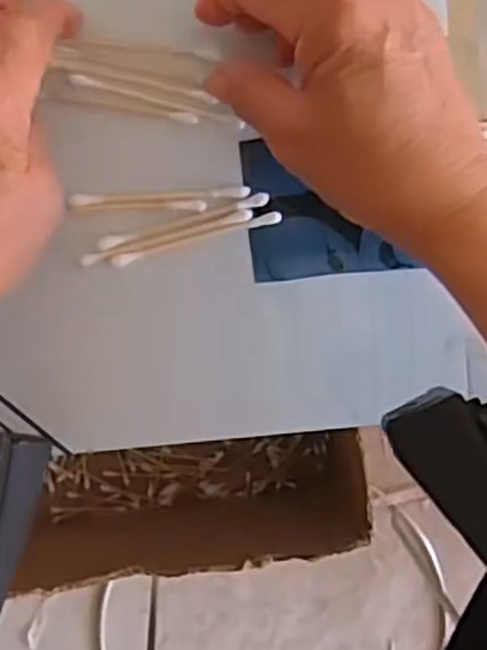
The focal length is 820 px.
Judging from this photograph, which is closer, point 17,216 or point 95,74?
point 17,216

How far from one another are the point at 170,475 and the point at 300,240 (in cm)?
49.7

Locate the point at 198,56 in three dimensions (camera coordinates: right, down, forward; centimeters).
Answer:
(-1.9, -10.9, 32.6)

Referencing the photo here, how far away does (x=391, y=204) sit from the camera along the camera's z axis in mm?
268

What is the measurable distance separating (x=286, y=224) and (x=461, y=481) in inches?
5.01

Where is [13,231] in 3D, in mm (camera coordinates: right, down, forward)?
(-76, -31, 268)

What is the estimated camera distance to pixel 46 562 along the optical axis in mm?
802

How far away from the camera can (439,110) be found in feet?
0.878

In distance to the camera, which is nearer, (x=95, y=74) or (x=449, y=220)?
(x=449, y=220)

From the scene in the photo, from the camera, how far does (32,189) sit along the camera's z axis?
0.271m

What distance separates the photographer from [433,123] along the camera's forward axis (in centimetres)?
26.5

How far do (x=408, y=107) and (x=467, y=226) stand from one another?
1.70 inches

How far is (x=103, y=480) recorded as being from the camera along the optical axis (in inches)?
31.29

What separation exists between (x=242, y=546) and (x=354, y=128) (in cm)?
61.4

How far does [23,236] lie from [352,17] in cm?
12.9

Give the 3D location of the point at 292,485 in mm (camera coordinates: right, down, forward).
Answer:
(47, 153, 798)

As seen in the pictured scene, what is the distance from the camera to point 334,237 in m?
0.344

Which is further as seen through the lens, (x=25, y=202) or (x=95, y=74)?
(x=95, y=74)

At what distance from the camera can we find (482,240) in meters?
0.261

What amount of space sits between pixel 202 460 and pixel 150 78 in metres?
0.525

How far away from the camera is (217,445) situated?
2.613 ft
